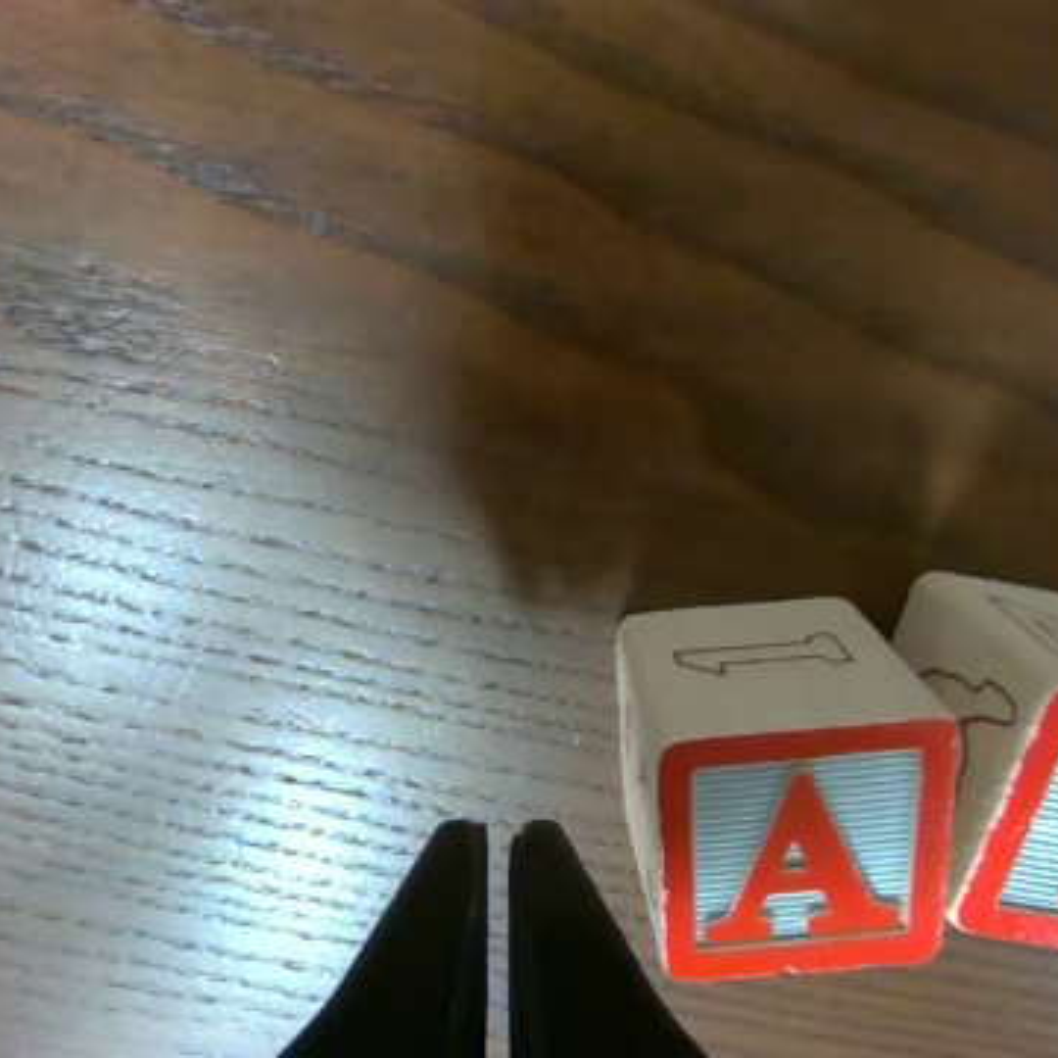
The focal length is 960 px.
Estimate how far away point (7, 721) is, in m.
0.123
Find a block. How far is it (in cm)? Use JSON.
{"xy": [789, 733], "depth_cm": 9.1}
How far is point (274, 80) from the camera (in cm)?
9.9
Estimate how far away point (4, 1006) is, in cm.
13.8
